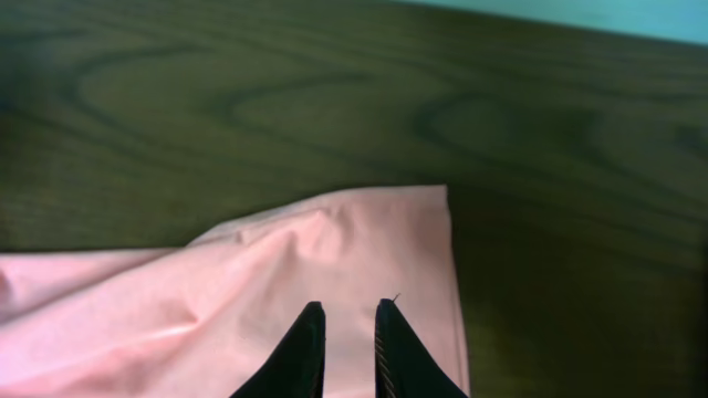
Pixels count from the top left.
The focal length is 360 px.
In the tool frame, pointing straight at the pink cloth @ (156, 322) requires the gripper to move down.
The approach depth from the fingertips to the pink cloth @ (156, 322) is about 7.7 centimetres.
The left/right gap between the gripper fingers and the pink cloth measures 10.7 centimetres to the left.
